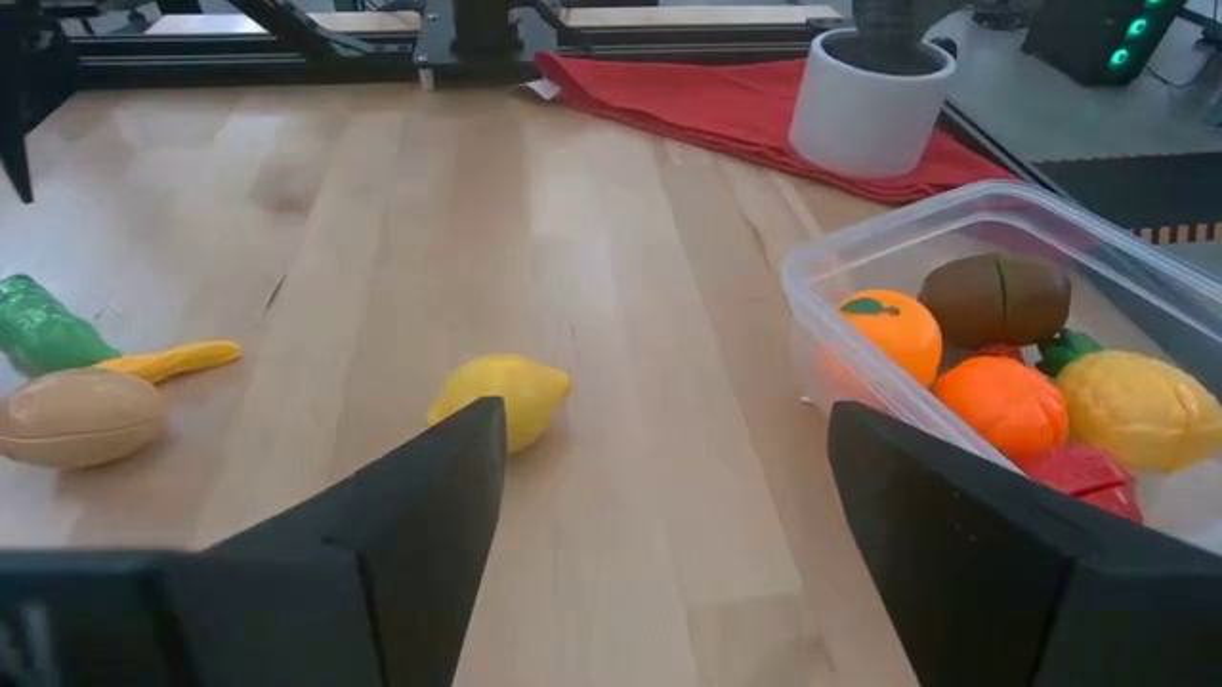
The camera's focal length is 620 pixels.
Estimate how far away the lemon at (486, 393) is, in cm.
26.2
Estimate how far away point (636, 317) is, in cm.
34.3
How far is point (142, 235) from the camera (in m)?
0.384
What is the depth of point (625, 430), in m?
0.288
